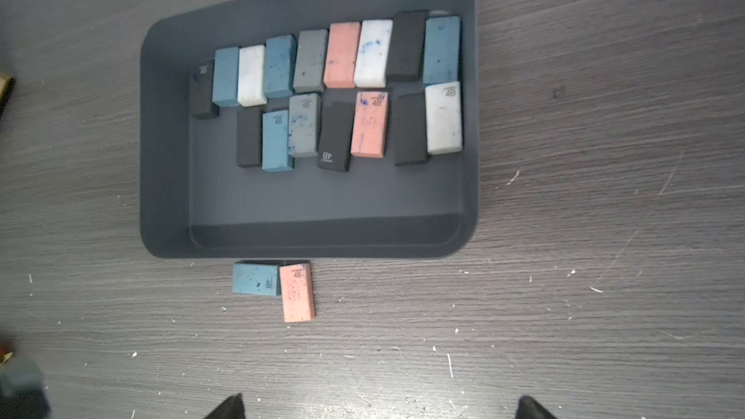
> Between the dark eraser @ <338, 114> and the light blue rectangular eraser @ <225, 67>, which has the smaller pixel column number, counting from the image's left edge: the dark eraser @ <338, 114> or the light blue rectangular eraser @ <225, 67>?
The light blue rectangular eraser
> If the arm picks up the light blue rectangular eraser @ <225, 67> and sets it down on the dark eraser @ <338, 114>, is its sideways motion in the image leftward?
No
